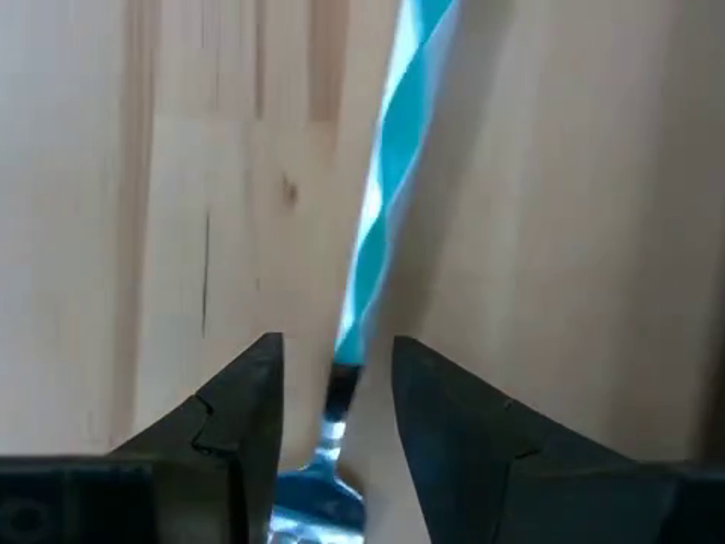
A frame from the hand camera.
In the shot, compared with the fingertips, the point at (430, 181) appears higher.
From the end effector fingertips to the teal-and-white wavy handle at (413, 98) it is 58 millimeters.
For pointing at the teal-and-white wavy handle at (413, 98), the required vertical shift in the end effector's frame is up.
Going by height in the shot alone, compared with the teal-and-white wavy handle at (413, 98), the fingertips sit lower.
